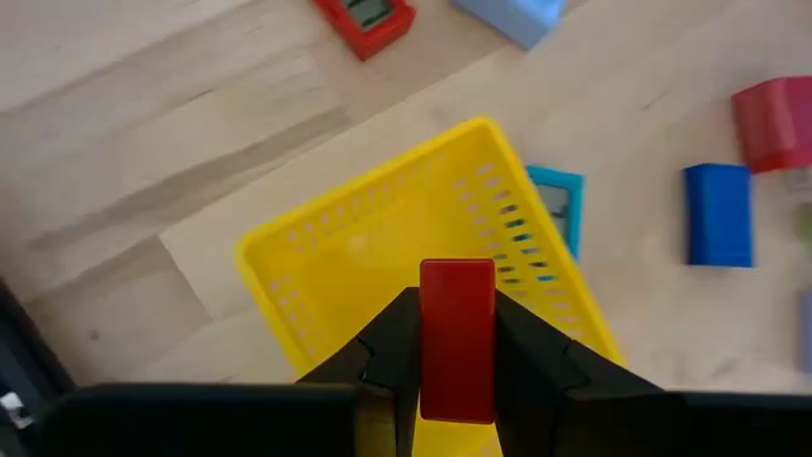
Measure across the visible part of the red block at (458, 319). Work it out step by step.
Physical span ≈ 3.3 cm
Edge pixels: (458, 259), (458, 422)
Apparent span = 422 - 259 = 163 px
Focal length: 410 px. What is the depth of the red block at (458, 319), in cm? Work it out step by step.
Depth = focal length × physical span / apparent span = 410 × 3.3 / 163 = 8.3 cm
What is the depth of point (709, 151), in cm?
27.1
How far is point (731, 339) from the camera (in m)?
0.263
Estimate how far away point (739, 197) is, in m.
0.253
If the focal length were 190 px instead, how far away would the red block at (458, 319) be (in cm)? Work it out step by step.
Depth = focal length × physical span / apparent span = 190 × 3.3 / 163 = 3.8 cm
